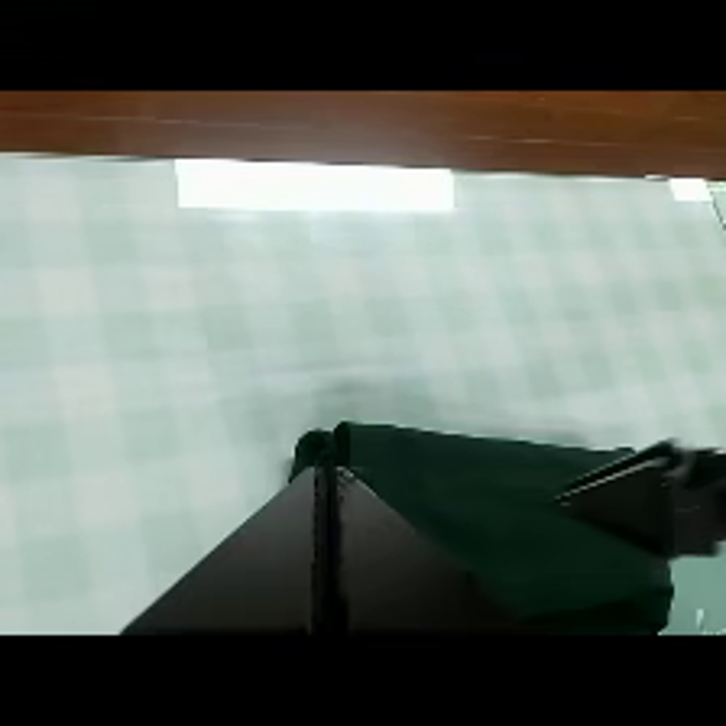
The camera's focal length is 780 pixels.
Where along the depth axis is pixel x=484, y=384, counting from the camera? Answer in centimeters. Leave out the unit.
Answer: 70.4
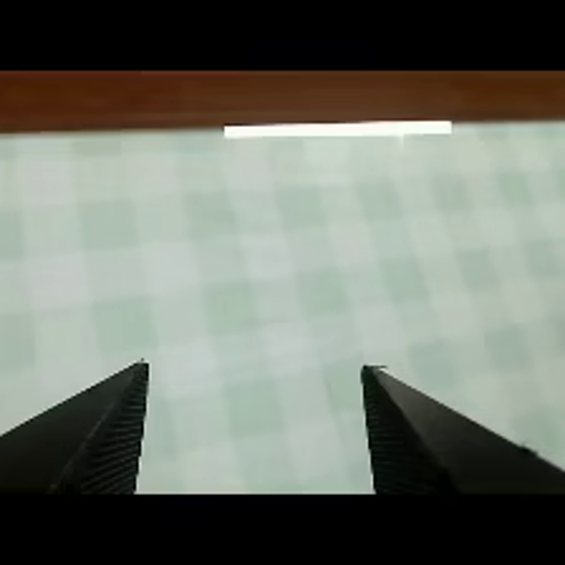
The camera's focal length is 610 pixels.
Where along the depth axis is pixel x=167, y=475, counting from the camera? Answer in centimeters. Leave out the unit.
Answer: 38.9
